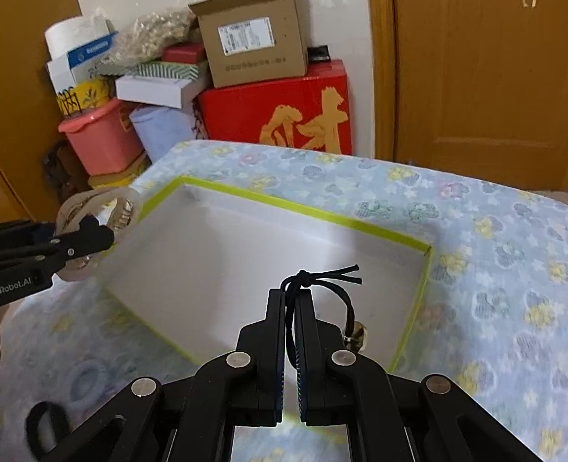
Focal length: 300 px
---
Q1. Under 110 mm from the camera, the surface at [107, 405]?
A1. yes

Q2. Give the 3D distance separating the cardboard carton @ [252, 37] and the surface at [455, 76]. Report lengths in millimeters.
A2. ~583 mm

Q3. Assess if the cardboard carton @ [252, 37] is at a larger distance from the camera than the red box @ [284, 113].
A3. no

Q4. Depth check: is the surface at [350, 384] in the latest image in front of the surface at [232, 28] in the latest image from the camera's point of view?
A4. yes

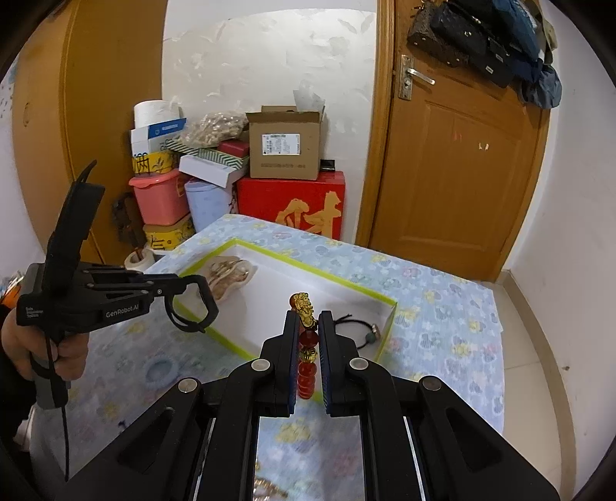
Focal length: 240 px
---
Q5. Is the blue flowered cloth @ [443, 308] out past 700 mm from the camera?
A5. no

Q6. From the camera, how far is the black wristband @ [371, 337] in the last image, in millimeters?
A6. The depth is 262 mm.

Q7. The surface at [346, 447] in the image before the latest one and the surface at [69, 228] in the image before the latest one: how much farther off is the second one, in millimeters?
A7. That's about 40 mm.

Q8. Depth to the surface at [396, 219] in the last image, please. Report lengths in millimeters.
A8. The surface at [396, 219] in the last image sits about 970 mm away.

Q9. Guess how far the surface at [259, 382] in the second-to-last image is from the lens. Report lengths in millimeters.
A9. Close to 75 mm.

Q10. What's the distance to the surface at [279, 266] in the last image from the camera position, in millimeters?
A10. The surface at [279, 266] in the last image sits about 360 mm away.

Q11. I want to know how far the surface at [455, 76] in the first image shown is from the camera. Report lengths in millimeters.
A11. Its depth is about 699 mm.

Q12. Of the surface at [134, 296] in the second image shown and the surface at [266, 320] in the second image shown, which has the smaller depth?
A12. The surface at [134, 296] in the second image shown sits closer.

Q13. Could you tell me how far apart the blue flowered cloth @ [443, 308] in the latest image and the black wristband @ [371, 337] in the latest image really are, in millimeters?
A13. Straight line: 140 mm.

